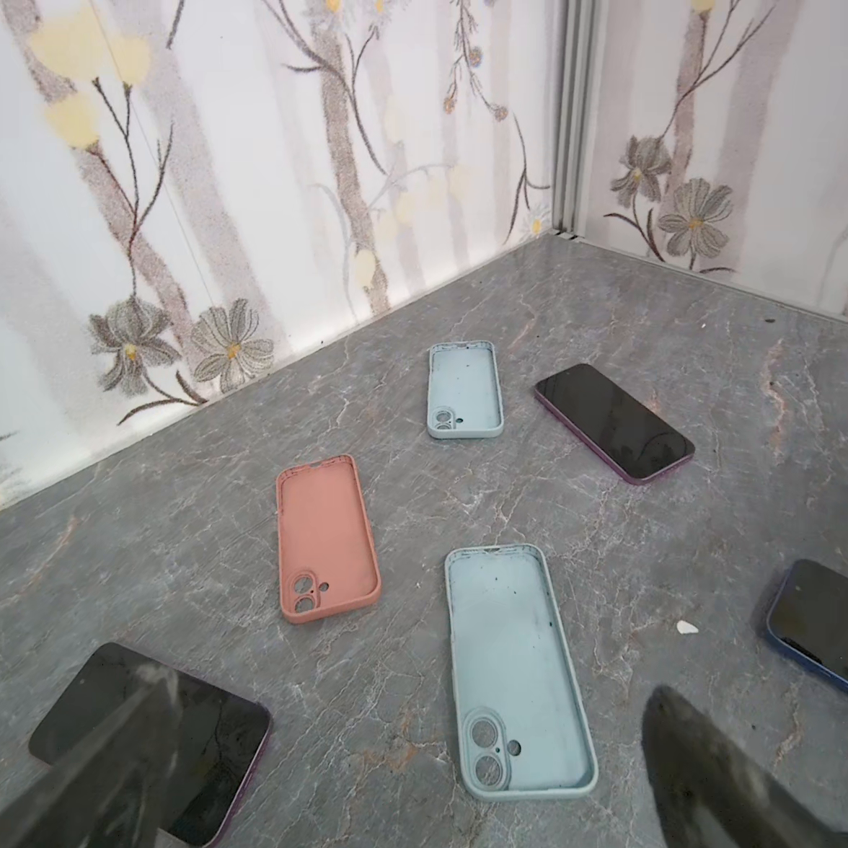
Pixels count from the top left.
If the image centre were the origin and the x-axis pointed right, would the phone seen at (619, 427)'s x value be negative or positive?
Positive.

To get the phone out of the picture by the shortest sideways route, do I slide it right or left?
Right.

